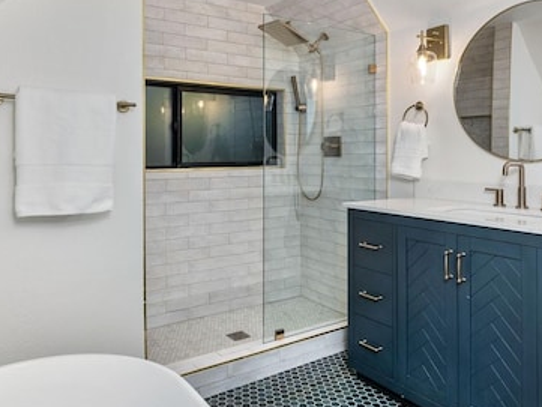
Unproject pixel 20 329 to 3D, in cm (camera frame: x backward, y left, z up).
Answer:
(-170, 93, -46)

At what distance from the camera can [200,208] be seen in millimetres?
3149

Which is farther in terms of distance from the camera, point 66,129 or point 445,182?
point 445,182

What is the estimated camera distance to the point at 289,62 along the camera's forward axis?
2.90m

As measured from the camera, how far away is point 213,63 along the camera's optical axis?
3074 millimetres

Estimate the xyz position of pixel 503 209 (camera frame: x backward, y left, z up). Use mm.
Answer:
(-2348, -1181, -21)

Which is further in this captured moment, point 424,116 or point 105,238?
point 424,116

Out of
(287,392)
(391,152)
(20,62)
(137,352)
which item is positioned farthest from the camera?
(391,152)

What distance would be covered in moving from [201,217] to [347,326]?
119cm

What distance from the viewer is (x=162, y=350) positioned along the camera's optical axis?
269cm

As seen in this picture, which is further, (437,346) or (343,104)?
(343,104)

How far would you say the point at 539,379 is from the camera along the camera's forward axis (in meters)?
1.78

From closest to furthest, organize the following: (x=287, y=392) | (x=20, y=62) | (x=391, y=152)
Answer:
(x=20, y=62) → (x=287, y=392) → (x=391, y=152)

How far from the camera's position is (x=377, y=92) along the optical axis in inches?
119

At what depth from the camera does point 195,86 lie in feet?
10.0

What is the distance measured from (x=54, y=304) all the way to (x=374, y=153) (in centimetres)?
214

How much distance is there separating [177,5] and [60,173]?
1.71 metres

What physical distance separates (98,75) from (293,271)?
6.11 feet

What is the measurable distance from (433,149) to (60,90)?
2.08 m

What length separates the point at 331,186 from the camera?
3.10 m

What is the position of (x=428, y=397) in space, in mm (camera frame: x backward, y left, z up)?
(-2199, -719, -875)

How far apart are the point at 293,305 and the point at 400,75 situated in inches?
64.9

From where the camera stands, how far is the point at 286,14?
3.11 meters
